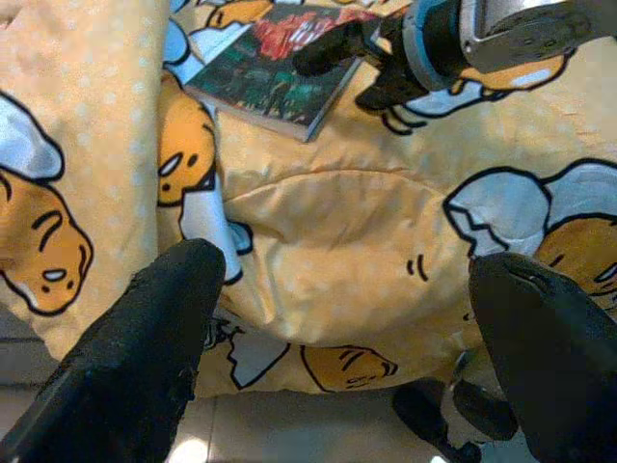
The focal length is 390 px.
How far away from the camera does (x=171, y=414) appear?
2.75 inches

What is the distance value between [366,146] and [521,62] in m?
0.15

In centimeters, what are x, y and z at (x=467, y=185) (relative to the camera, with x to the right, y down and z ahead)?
(14.3, -4.4, 36.4)

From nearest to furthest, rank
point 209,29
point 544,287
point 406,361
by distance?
point 544,287 → point 209,29 → point 406,361

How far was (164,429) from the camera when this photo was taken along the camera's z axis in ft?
0.22

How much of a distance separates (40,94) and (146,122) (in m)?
0.11

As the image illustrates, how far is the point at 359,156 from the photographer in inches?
14.18

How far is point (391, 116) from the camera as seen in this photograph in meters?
0.38

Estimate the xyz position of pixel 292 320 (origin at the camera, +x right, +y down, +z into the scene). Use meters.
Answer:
(-0.020, 0.084, 0.374)

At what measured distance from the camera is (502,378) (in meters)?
0.08

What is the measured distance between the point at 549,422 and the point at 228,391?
553 millimetres

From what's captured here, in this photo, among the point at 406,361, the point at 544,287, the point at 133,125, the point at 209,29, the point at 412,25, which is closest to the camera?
the point at 544,287

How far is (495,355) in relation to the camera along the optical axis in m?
0.09

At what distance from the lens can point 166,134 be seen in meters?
0.34

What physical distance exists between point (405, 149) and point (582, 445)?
32.7 centimetres

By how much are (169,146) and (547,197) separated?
0.35m

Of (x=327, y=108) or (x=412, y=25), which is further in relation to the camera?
(x=327, y=108)

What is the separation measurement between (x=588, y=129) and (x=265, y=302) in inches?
13.69

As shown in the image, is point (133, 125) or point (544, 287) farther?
point (133, 125)

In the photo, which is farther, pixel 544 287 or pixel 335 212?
pixel 335 212

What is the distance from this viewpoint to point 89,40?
355 mm

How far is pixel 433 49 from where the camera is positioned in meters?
0.26

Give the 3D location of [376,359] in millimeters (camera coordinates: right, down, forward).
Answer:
(90, 180, 555)
